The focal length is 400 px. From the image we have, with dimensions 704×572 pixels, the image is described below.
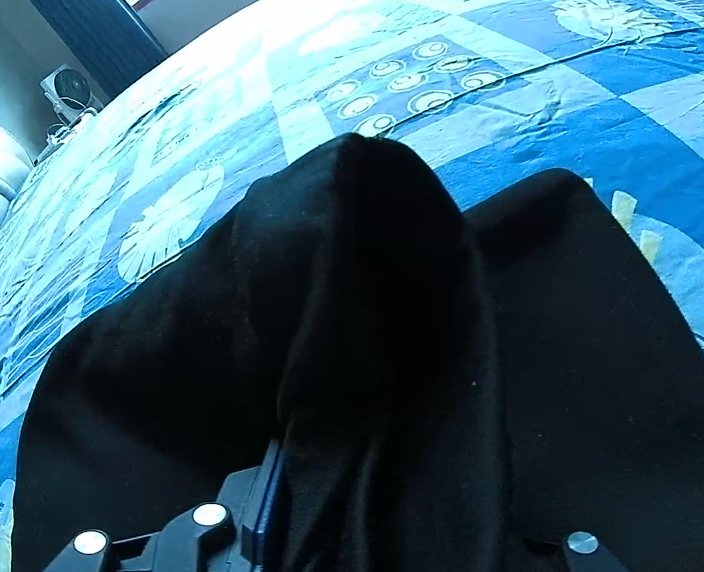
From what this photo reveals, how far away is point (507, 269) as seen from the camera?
12.5 cm

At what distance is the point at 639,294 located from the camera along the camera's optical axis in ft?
0.34

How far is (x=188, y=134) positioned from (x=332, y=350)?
1.547 feet

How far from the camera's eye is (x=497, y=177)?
0.20 m

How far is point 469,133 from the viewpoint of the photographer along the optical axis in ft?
0.76

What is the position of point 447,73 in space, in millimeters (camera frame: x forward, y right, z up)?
(289, 77, 174)

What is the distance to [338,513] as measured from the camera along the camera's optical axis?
80 millimetres

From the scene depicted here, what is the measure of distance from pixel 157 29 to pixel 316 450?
317.9 centimetres

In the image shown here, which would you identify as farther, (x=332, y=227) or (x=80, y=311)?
(x=80, y=311)

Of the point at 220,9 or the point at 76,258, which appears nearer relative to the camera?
the point at 76,258

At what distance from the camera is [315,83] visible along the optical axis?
1.239 feet

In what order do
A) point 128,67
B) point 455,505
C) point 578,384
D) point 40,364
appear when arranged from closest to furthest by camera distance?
point 455,505
point 578,384
point 40,364
point 128,67

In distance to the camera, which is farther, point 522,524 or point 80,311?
point 80,311

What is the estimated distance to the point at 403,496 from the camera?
0.275 ft

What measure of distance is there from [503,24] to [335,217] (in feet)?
1.22

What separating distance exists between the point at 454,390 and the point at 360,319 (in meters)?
0.03

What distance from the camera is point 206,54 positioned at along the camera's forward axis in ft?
2.71

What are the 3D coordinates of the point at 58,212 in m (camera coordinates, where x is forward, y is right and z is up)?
(0.617, -0.557, 0.162)

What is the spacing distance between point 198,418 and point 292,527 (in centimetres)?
6.5

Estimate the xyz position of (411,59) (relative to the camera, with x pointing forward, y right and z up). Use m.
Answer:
(0.332, 0.056, 0.214)

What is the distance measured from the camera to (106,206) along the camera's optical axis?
455 millimetres

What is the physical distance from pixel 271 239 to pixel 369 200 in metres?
0.03

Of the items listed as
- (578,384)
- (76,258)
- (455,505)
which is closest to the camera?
(455,505)
